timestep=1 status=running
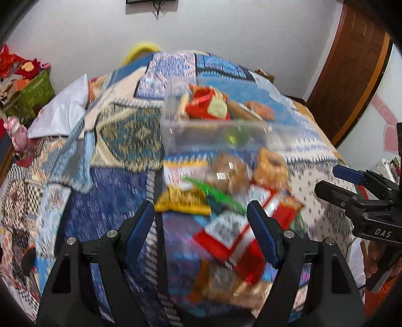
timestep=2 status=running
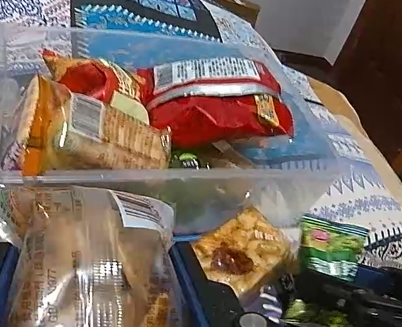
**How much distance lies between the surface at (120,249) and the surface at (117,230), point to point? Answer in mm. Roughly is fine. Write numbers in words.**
Six millimetres

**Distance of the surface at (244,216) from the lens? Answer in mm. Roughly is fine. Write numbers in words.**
Two hundred fifty-one millimetres

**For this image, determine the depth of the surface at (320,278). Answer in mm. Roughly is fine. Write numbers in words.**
Two hundred fourteen millimetres

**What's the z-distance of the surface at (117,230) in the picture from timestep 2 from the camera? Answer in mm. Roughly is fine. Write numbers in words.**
Ninety-nine millimetres

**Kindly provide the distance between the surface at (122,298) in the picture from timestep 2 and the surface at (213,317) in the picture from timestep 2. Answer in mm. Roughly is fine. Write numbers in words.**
Twenty-four millimetres

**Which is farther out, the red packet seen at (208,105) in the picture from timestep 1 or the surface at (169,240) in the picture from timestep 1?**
The red packet seen at (208,105) in the picture from timestep 1

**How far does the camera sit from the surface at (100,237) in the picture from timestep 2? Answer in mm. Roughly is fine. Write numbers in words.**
Ninety-five millimetres

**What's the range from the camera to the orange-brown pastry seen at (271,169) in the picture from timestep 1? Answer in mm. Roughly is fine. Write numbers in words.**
One hundred eighty-seven millimetres

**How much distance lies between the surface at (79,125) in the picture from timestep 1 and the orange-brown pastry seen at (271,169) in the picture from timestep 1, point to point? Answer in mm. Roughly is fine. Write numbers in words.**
Four hundred eighty-nine millimetres

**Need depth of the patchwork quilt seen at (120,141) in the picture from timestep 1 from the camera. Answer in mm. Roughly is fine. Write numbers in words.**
Two hundred seventy-nine millimetres

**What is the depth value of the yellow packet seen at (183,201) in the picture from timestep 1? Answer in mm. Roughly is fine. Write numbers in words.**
One hundred seventy-nine millimetres

